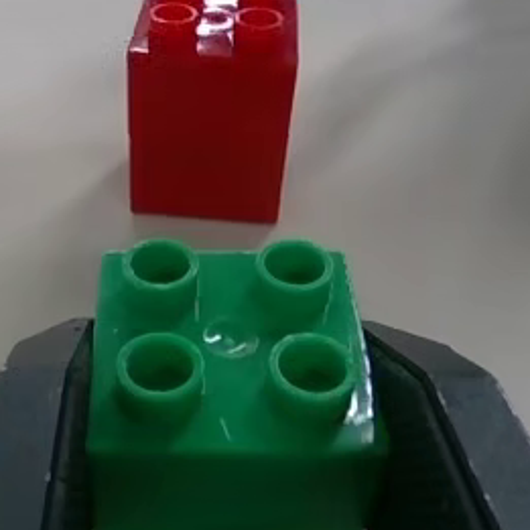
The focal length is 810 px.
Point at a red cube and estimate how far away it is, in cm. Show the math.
Location: (214, 51)
Edges: (129, 94), (291, 99)
Span in pixels = √((291 − 129)² + (99 − 94)²) = 162 px
Actual span ≈ 3.1 cm
Distance from the camera = focal length × actual span ÷ span in pixels = 810 × 3.1 ÷ 162 = 15.5 cm
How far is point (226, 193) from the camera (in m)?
0.168
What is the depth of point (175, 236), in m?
0.170
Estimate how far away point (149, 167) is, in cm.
16.6
